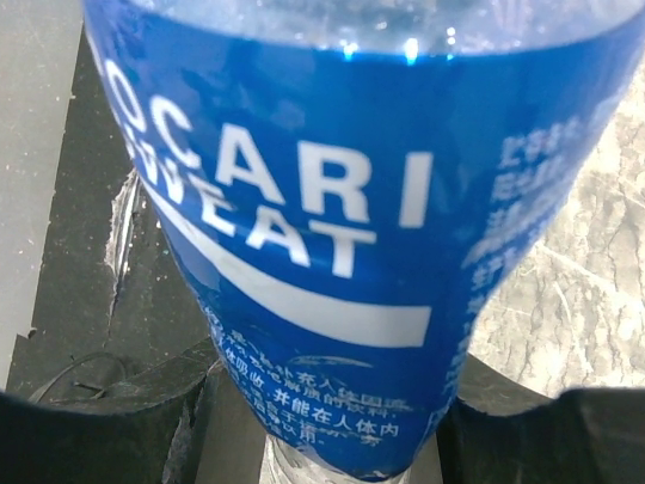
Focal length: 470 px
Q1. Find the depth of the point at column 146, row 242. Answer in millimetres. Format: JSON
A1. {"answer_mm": 274}

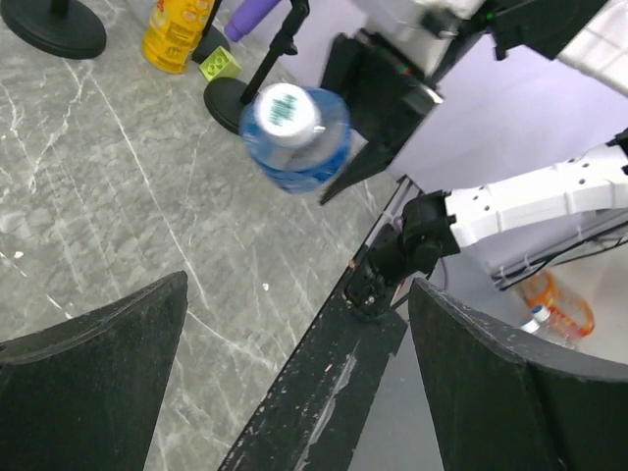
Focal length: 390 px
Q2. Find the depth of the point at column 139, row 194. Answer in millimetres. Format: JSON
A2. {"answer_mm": 427}

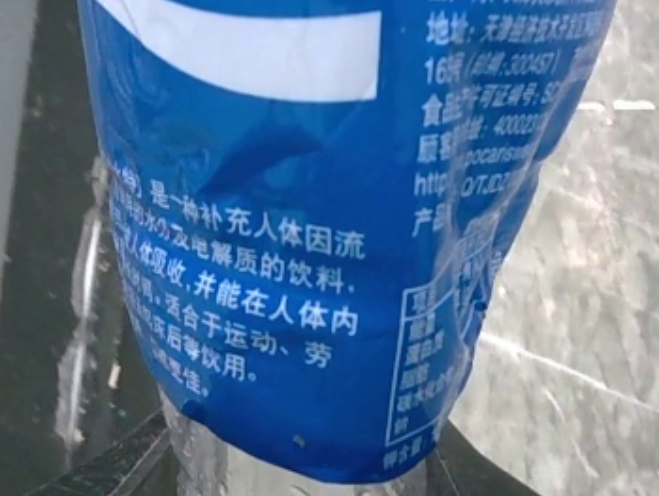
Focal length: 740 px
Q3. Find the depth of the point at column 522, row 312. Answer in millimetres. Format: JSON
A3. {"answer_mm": 350}

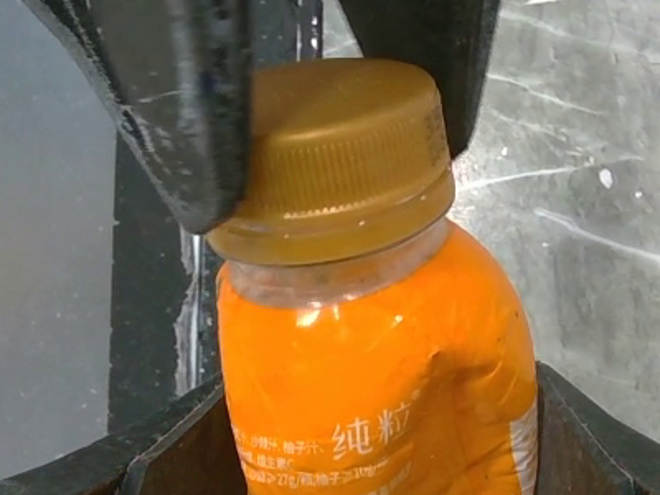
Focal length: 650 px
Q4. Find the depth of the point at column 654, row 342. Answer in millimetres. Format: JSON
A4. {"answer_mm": 248}

